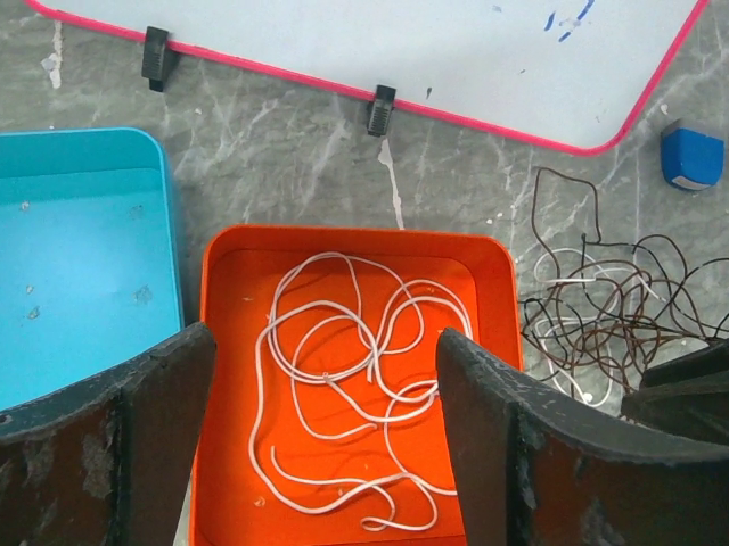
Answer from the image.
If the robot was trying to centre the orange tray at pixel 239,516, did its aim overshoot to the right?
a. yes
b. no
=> a.
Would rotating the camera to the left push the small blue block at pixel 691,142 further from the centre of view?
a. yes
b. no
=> a.
